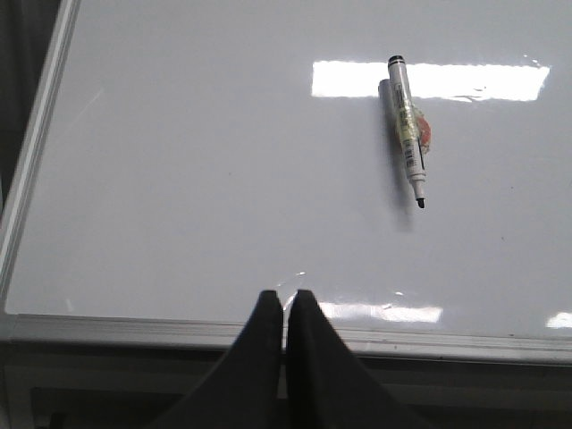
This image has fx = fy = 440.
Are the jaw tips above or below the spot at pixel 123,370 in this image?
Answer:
above
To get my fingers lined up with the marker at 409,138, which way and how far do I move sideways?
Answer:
10.3 cm right
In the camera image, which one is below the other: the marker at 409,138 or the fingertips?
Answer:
the fingertips
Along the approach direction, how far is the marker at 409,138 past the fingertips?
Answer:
25.1 cm
